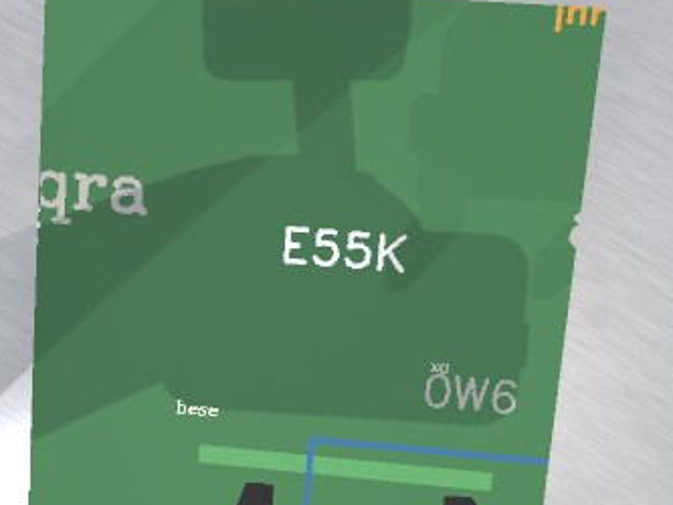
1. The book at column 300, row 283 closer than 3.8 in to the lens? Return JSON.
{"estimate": false}
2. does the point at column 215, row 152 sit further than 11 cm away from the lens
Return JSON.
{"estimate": true}
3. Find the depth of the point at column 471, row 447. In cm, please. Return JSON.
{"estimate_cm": 19.7}
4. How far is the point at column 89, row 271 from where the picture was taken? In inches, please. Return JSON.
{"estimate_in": 7.5}
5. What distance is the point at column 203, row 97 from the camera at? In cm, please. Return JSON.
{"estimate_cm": 18.7}
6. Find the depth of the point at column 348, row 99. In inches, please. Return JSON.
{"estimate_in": 7.4}
